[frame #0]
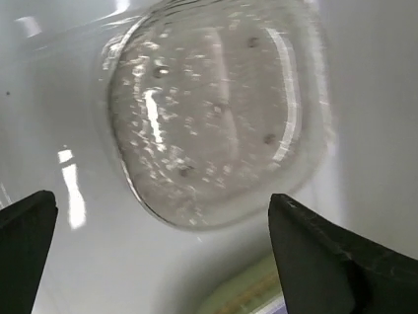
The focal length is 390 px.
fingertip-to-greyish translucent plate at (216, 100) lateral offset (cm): right: 3.2
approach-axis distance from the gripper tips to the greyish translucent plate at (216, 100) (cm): 10.4
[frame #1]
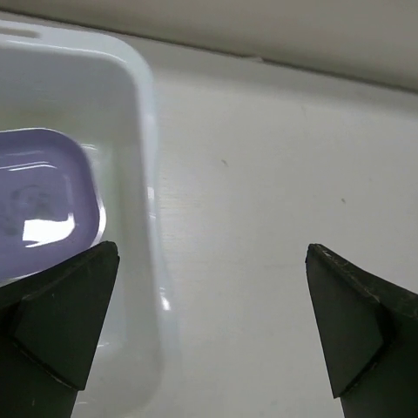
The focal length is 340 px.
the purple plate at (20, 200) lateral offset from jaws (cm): left: 20.2
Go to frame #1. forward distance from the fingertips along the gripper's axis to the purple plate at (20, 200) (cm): 14.5
